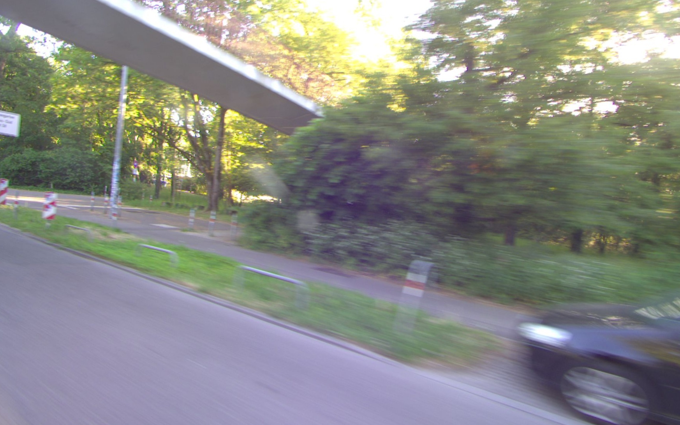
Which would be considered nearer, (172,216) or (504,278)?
(504,278)

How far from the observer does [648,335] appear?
11.2ft

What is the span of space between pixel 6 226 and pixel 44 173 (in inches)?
1090

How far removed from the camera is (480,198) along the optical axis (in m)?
8.66

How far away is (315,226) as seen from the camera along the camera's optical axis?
36.7 feet

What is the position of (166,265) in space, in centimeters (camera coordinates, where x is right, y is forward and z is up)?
(-351, 791, -105)

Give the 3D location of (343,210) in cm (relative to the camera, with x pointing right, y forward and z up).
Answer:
(11, 1053, 5)

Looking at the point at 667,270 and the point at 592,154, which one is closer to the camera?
the point at 592,154

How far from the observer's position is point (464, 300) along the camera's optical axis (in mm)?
8325

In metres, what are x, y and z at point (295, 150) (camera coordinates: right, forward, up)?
(-1.33, 11.85, 1.81)

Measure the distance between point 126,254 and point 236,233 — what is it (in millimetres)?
8342

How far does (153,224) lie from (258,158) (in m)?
10.2

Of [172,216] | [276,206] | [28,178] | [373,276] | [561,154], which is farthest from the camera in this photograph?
[28,178]

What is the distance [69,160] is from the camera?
34594 millimetres

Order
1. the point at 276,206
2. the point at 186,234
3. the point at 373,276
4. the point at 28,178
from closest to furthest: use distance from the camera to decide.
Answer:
the point at 373,276
the point at 276,206
the point at 186,234
the point at 28,178

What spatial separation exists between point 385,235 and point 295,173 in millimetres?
3066

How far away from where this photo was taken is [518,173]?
751 centimetres

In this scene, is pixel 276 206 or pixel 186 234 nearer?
pixel 276 206

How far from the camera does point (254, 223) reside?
43.8ft

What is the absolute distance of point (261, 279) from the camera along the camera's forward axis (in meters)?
8.02

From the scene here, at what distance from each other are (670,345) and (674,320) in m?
0.36

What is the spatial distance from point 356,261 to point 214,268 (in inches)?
146

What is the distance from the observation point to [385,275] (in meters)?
9.92
